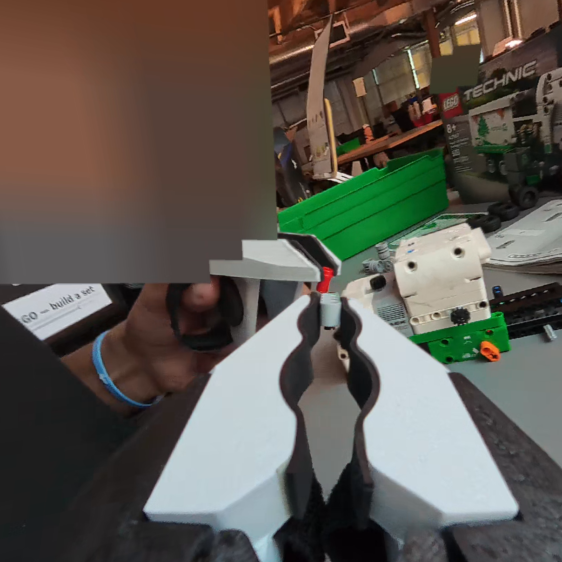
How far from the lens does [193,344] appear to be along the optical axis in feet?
0.683

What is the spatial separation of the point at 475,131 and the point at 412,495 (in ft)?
2.150

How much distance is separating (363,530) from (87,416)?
19.3 centimetres

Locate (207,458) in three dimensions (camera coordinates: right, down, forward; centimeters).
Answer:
(-1.4, 3.5, 7.2)

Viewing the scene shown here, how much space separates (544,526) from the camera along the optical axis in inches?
1.97

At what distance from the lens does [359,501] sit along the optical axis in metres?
0.068

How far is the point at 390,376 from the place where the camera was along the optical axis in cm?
8.8

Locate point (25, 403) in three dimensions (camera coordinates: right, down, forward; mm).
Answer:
(-137, 69, 220)

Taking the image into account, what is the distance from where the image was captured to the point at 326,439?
0.255 m

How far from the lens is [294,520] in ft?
0.552

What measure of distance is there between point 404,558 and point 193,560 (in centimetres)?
3.3

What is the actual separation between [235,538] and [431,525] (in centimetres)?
3.2

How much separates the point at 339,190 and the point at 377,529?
0.752m

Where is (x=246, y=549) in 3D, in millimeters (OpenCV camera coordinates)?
(-5, 41, 53)

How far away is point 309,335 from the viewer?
0.118m

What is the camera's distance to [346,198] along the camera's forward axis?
637mm

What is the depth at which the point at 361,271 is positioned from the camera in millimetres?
577
